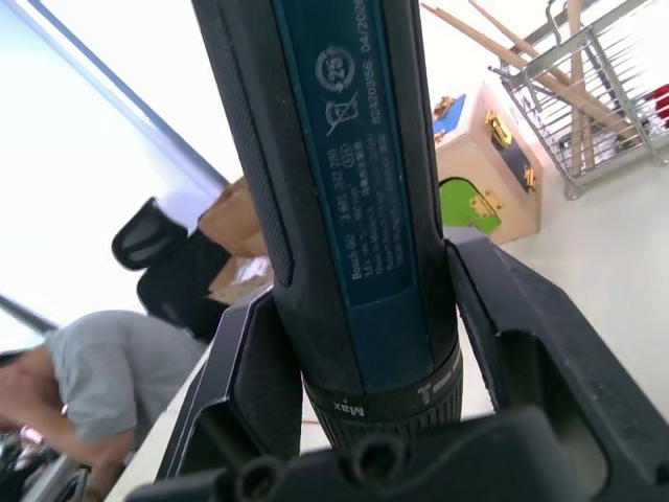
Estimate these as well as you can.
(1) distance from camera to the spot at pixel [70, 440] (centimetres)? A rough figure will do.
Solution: 86 cm
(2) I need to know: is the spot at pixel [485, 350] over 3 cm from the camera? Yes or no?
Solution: yes
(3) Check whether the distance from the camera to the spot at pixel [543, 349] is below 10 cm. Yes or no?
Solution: yes
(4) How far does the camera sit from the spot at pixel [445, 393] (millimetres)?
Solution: 87 mm
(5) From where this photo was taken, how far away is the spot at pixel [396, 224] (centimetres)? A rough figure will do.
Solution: 7 cm
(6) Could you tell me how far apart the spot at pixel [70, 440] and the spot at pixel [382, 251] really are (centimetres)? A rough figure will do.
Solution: 106 cm
